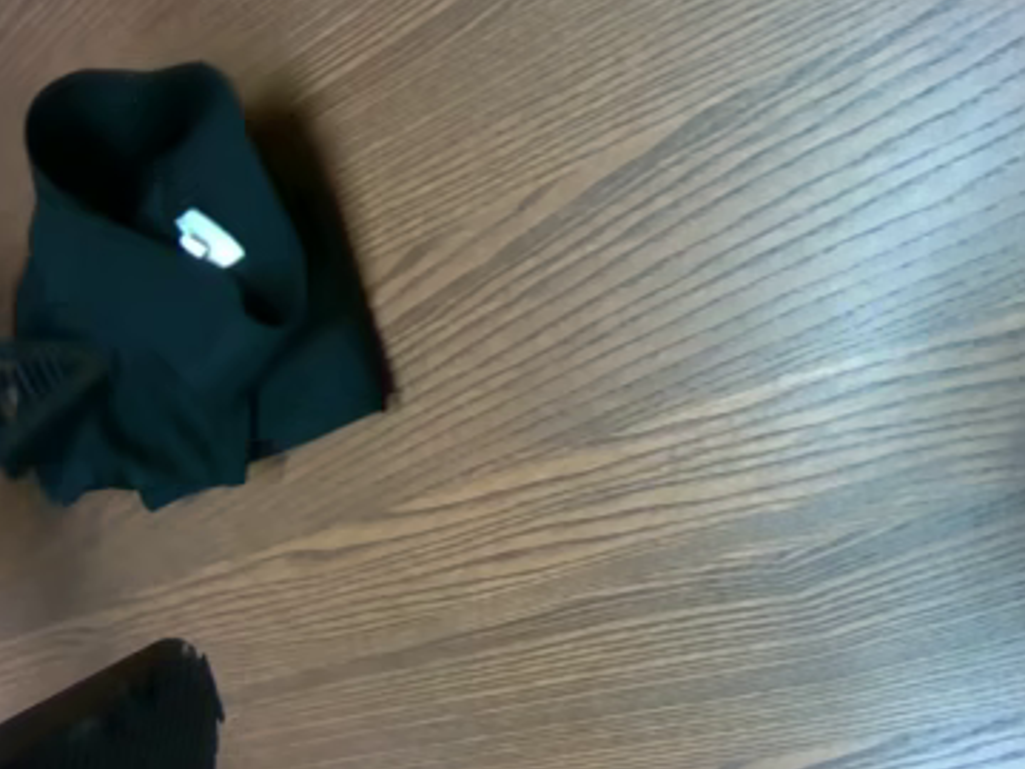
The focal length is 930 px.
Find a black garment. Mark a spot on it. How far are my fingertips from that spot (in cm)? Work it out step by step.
Where the fingertips would meet: at (644, 694), depth: about 9.5 cm
Black garment: at (246, 357), depth: about 44.9 cm
Forward = object depth - fingertip depth = 44.9 - 9.5 = 35.4 cm
Right of the fingertips: about -19.5 cm
Down from the fingertips: about -3.3 cm
Distance = sqrt(forward^2 + right^2 + down^2) = sqrt(35.4^2 + (-19.5)^2 + (-3.3)^2) = 40.5 cm
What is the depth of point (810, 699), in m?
0.412
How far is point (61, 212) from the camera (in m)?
0.439
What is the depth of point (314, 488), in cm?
50.3
